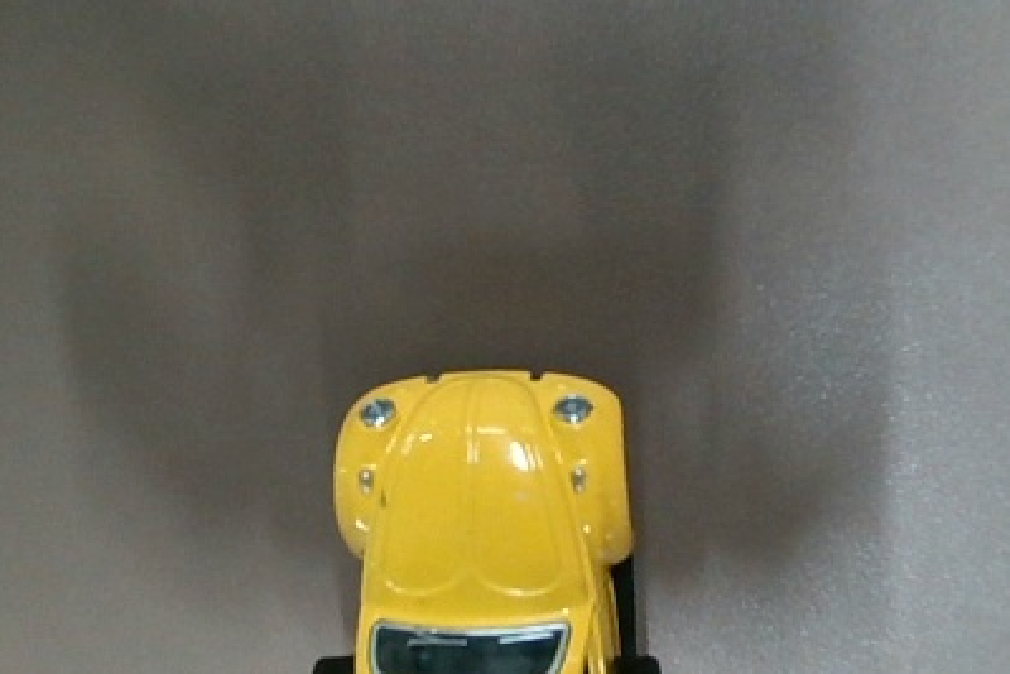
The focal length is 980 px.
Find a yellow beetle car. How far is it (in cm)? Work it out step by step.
Pixel: (483, 518)
Opposite edges: (356, 672), (615, 652)
Apparent span = sqrt((615 - 356)**2 + (672 - 652)**2) = 260 px
True span ~ 3.7 cm
Depth = focal length * true span / apparent span = 980 * 3.7 / 260 = 13.9 cm
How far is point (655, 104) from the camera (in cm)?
15.7
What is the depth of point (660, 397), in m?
0.16
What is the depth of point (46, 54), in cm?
16.7
